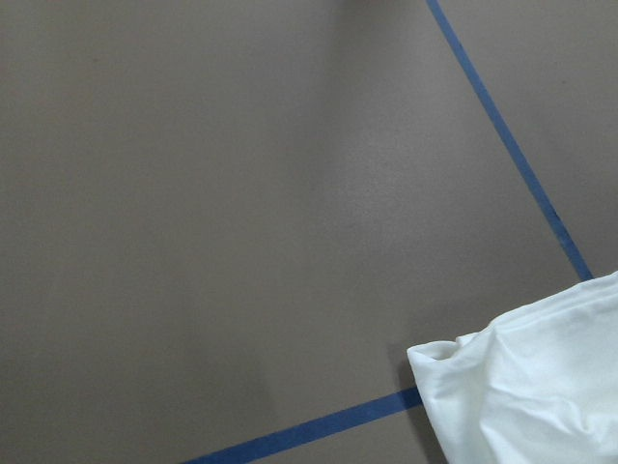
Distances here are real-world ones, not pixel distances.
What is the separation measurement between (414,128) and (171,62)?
0.189 meters

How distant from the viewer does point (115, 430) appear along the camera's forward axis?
23.5 centimetres

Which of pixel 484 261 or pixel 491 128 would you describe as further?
pixel 491 128

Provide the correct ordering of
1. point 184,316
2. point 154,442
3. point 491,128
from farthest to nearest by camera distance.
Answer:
point 491,128, point 184,316, point 154,442

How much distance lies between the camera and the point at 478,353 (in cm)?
25.5

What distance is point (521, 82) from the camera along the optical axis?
14.17 inches

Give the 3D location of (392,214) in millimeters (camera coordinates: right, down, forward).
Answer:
(56, -14, 302)

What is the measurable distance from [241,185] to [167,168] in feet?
0.168

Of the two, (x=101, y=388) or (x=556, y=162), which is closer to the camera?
(x=101, y=388)

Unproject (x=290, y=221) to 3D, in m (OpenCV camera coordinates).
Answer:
(-0.013, -0.008, 0.293)

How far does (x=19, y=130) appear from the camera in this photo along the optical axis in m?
0.303

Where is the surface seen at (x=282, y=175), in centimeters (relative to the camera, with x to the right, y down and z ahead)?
(-1.8, -4.0, 30.7)

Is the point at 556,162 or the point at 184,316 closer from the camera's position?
the point at 184,316

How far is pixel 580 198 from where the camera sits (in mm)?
320

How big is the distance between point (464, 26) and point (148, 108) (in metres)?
0.268

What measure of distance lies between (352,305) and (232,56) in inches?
8.35

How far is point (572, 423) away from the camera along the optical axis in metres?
0.246

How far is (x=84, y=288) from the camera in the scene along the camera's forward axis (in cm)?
26.4

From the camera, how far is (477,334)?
266 mm

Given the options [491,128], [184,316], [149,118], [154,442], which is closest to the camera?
[154,442]

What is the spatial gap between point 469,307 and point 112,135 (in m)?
0.262

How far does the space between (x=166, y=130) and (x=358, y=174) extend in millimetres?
138

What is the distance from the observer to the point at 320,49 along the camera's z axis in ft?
1.165
